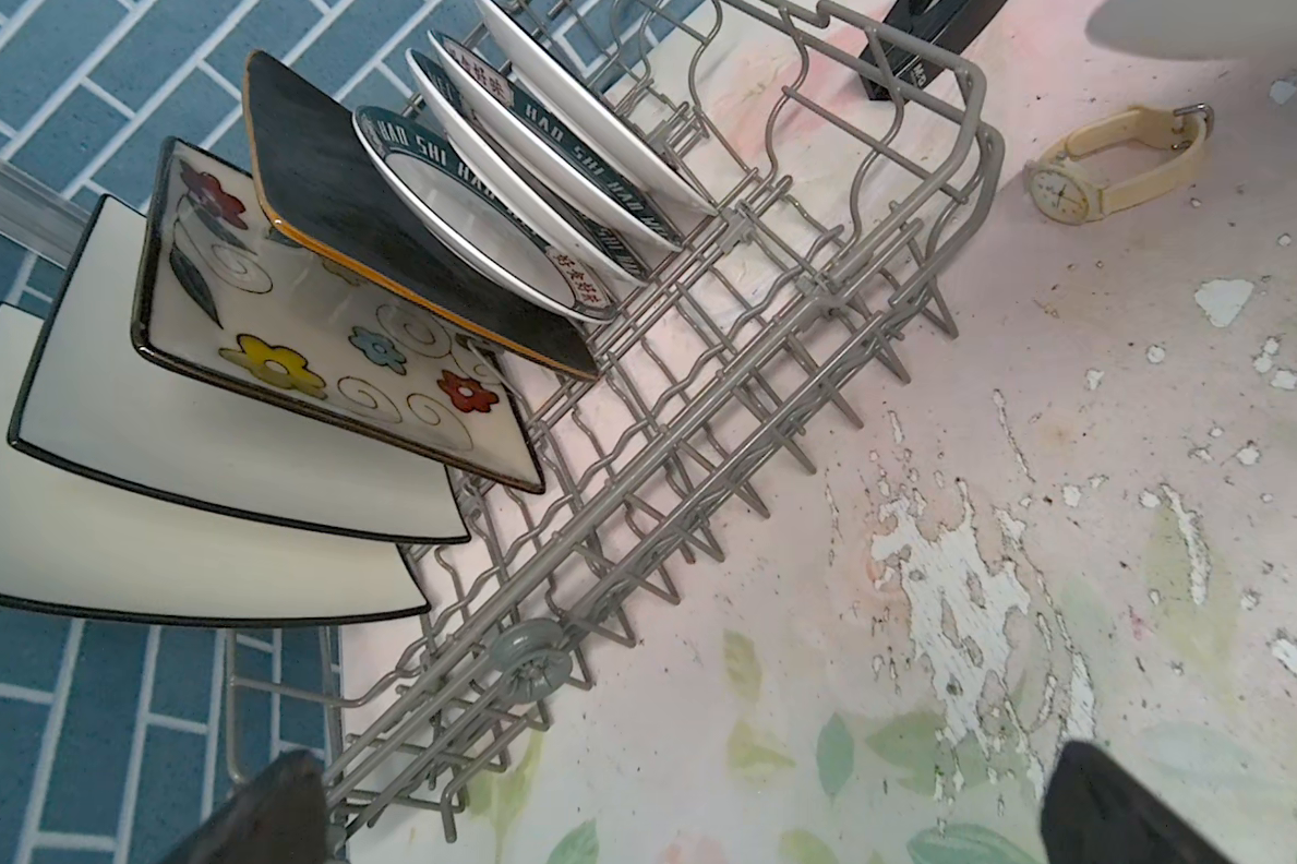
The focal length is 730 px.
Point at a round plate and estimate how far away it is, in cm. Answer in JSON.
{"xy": [420, 163], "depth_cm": 38.8}
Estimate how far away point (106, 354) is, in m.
0.363
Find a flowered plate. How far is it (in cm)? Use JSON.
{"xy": [253, 316], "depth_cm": 34.6}
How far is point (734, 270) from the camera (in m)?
0.430
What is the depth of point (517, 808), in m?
0.342
